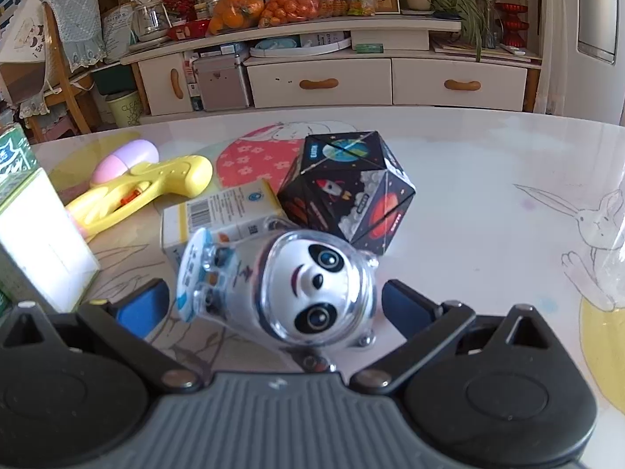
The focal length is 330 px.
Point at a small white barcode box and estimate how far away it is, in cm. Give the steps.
Pixel: (243, 211)
Endpoints: (161, 243), (277, 199)
Size in pixels = sqrt((277 - 161)^2 + (243 - 199)^2) = 124 px
True size: about 6.3 cm
Distance = focal length * true size / size in pixels = 330 * 6.3 / 124 = 16.8 cm
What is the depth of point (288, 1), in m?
1.12
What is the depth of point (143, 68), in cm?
137.2
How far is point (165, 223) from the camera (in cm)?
16.6
